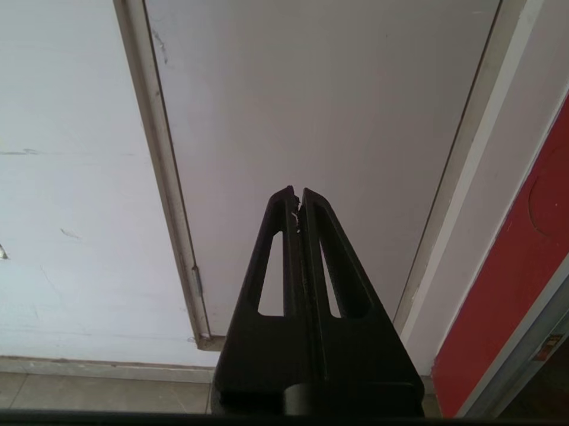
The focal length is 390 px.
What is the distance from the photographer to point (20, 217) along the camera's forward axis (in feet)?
2.54

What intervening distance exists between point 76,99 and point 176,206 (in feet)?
0.89

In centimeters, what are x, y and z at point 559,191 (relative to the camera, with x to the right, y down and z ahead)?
(40.7, -3.1, 59.2)

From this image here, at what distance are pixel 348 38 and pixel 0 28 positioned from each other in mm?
514

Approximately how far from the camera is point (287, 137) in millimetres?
677

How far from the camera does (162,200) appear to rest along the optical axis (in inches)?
29.27

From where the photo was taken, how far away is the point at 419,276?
88.7cm

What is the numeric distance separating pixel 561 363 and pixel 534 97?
19.08 inches

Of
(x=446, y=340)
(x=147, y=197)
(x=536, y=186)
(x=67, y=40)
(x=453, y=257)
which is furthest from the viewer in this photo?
(x=446, y=340)

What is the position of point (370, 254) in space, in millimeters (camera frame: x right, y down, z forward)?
(184, 91, 852)

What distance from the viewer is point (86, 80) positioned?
23.23 inches

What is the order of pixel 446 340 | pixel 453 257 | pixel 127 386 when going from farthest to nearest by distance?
pixel 127 386 > pixel 446 340 > pixel 453 257

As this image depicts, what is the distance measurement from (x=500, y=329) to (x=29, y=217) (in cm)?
95.7

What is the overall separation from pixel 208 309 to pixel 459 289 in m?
0.61

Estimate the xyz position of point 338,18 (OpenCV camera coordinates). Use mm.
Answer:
(76, -279, 556)

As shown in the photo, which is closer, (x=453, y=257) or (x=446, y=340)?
(x=453, y=257)

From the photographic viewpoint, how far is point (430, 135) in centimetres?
66.9

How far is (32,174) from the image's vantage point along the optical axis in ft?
2.31

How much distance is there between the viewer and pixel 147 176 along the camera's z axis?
0.70m

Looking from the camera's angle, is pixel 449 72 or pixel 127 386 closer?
pixel 449 72

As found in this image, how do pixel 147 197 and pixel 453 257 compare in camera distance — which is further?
pixel 453 257

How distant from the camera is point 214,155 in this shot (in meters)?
0.70

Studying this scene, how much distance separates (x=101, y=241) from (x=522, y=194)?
2.693ft
